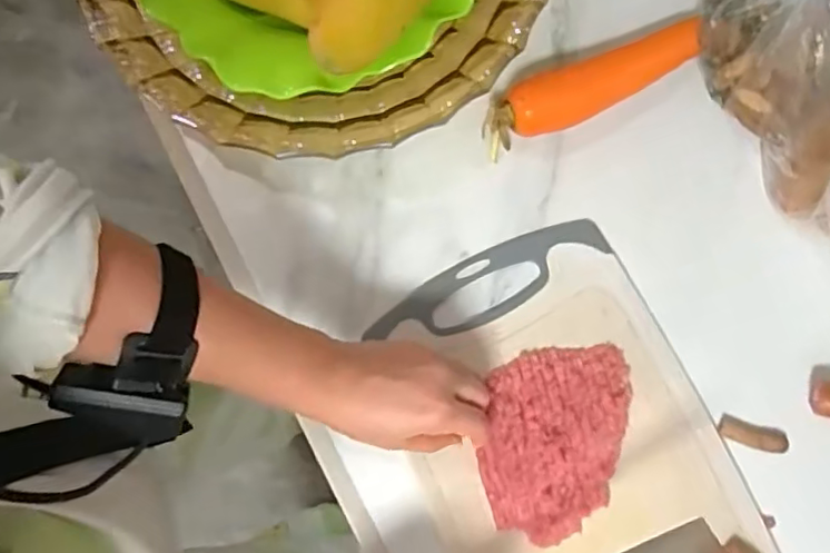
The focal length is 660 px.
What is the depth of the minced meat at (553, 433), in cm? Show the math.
Endpoints: (553, 347), (553, 546)
Physical size ≈ 14.2 cm
Size in pixels = 546 − 347 = 199 px
Distance from the camera = focal length × physical size ÷ size in pixels = 660 × 14.2 ÷ 199 = 47.1 cm
